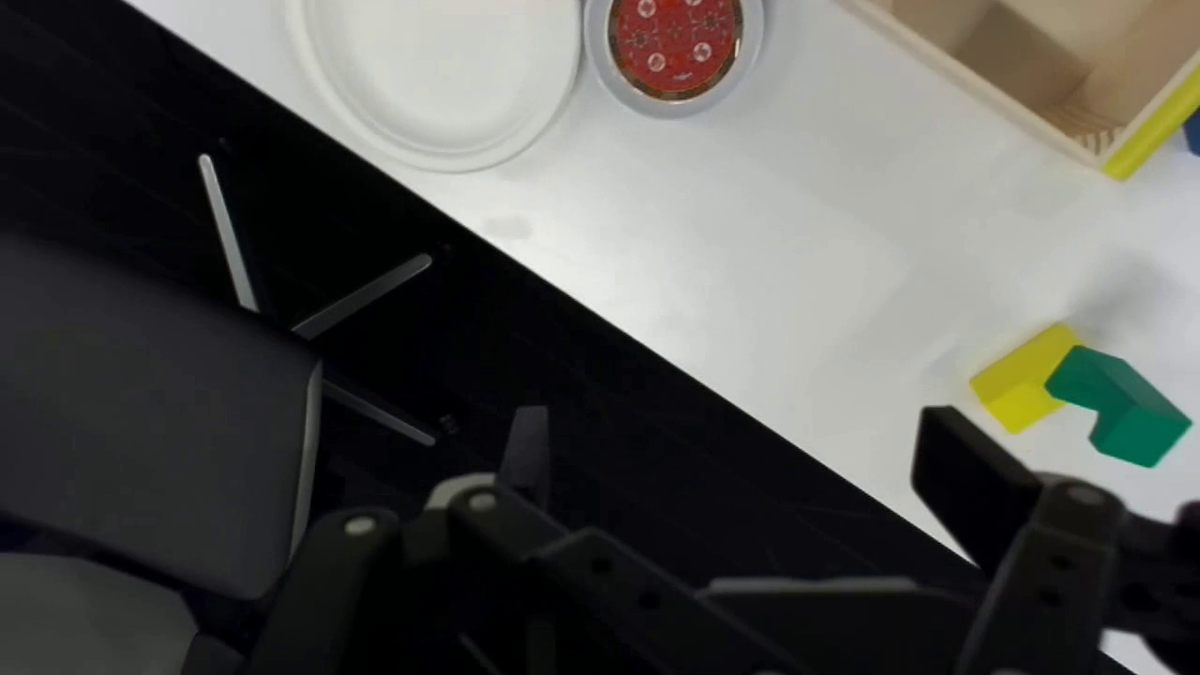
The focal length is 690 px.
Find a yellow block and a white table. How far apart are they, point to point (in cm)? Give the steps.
Yellow block: pixel (1022, 375), depth ≈ 38.8 cm
White table: pixel (750, 253), depth ≈ 39.4 cm
Difference across the image ≈ 16.7 cm
Depth difference = 39.4 - 38.8 = 0.6 cm
Distance = √(difference across the image² + depth difference²) = √(16.7² + 0.6²) = 16.7 cm
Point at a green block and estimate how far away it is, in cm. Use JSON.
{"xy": [1125, 398], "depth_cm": 32.7}
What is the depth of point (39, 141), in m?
1.24
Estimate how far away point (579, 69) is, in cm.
35.9
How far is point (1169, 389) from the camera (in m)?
0.40
